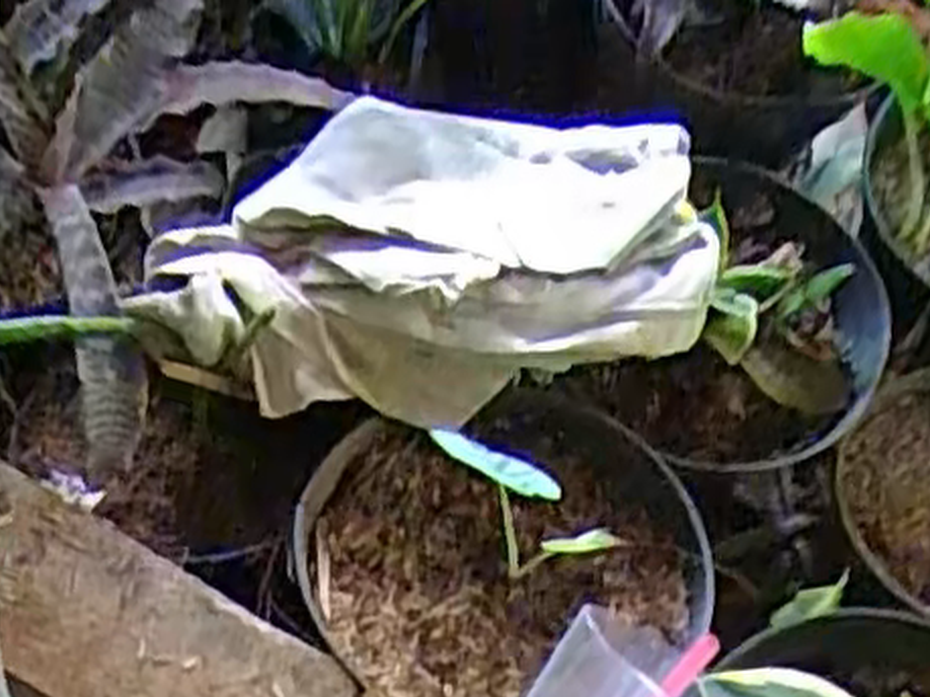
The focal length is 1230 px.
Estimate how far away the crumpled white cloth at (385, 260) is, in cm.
59.1
